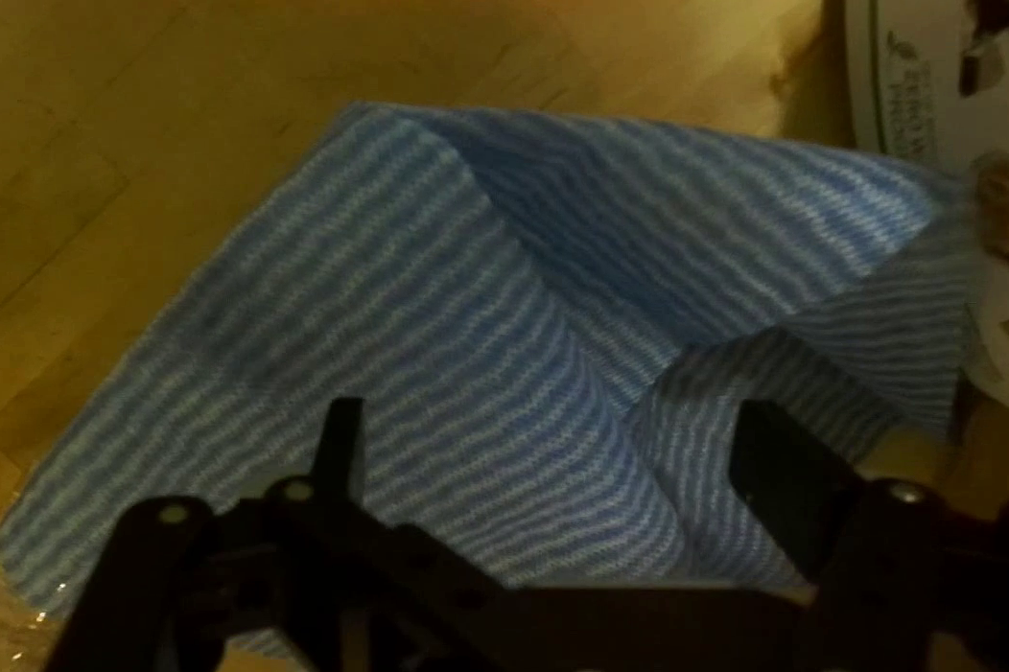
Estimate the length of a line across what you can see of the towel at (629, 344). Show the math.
Real span: about 21.5 cm
Edge pixels: (120, 363), (965, 333)
Span in the image = sqrt((965 - 120)^2 + (363 - 333)^2) = 846 px
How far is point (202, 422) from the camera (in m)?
0.17
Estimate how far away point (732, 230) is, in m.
0.16
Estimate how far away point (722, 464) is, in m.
0.25
